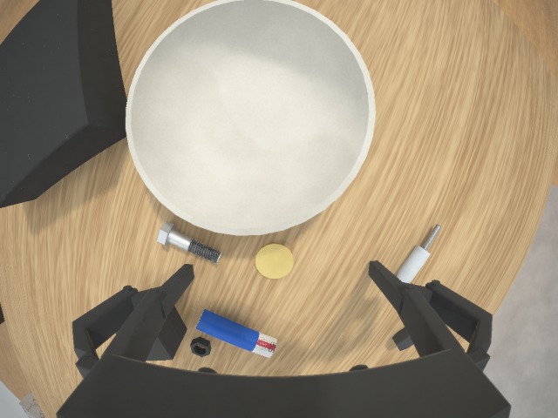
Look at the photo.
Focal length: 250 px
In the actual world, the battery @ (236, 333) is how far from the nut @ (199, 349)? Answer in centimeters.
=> approximately 4.1 centimetres
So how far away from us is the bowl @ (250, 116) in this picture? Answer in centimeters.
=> approximately 11.8 centimetres
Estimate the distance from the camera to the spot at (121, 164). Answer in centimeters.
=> approximately 12.4 centimetres
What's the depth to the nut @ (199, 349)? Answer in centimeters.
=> approximately 14.7 centimetres
